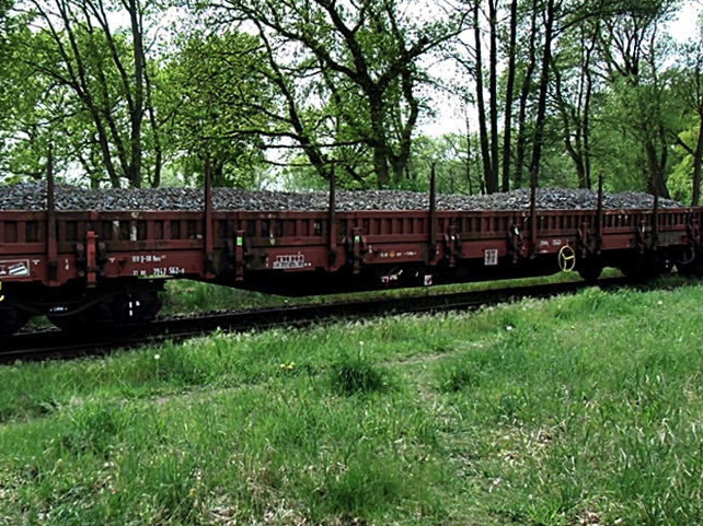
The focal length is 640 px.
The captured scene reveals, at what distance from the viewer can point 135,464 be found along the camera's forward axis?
13.0ft

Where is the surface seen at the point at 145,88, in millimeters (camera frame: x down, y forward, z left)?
(-7117, 25448, 8409)

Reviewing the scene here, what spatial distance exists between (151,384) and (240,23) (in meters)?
20.0

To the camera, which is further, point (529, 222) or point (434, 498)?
point (529, 222)

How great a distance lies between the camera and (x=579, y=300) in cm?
1170

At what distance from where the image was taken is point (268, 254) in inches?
374

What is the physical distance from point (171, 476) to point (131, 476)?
25 cm

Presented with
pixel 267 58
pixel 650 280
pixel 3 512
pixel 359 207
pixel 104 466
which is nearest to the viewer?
pixel 3 512

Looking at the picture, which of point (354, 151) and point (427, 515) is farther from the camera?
point (354, 151)

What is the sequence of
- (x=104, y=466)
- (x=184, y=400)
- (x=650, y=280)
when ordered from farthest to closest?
(x=650, y=280)
(x=184, y=400)
(x=104, y=466)

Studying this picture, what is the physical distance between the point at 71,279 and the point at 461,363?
4903 mm

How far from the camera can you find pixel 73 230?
25.4 feet

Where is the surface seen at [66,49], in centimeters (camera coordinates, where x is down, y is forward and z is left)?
(-862, 2496, 1152)

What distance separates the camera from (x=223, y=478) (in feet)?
12.9

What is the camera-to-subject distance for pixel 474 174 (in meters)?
58.0

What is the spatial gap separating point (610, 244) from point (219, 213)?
32.6 ft

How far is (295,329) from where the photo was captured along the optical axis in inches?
364

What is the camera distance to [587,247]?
14.7m

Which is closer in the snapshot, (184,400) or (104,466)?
(104,466)

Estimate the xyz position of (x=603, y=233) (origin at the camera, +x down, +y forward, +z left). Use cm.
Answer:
(-64, 1503, -555)

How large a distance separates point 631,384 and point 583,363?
806 millimetres

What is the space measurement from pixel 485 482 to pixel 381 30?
23.1 m

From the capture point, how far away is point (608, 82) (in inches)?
1648
